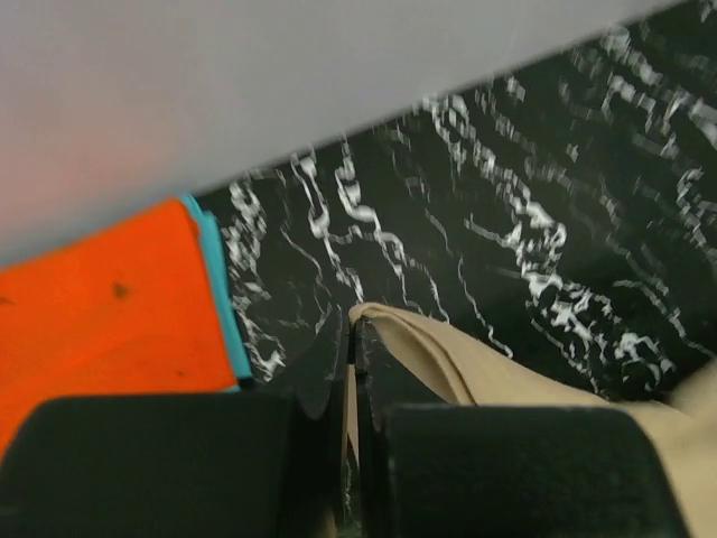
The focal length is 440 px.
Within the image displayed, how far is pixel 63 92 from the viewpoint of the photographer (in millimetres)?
328

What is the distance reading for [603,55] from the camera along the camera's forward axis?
1.577 feet

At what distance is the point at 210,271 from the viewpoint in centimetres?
40.4

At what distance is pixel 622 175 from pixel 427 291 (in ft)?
0.727

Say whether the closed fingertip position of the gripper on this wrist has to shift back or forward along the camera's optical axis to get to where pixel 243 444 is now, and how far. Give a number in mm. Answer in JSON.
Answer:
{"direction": "back", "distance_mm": 105}

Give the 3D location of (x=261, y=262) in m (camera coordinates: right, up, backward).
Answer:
(-0.095, 0.010, -0.422)

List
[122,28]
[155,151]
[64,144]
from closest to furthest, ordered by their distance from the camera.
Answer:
[122,28] < [64,144] < [155,151]

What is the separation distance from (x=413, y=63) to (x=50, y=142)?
0.335 meters

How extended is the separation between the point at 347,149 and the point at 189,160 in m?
0.161

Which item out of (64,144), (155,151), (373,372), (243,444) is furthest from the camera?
(155,151)

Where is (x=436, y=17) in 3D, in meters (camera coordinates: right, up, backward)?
(0.070, 0.236, -0.400)

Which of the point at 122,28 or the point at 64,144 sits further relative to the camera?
the point at 64,144

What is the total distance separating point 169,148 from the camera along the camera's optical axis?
40.7cm

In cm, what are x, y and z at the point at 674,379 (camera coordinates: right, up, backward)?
(24.2, -8.2, -33.2)

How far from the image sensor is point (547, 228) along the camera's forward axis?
0.400 metres

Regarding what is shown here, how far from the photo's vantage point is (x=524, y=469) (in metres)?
0.032

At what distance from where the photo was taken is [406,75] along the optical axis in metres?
0.444

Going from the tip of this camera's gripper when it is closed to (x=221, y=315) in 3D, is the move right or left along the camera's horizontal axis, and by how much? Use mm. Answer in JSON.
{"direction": "left", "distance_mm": 119}

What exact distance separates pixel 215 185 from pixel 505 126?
31.4 centimetres

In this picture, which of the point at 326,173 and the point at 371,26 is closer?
the point at 371,26

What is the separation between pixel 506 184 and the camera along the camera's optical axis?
1.395ft

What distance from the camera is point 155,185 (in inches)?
17.21

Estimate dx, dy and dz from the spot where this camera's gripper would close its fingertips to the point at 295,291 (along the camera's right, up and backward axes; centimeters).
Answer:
(-5.8, 0.2, -25.5)

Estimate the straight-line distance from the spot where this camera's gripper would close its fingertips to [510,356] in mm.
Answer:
245

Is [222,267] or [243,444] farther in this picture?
[222,267]

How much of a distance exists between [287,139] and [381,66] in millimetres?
119

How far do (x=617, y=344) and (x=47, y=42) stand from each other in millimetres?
477
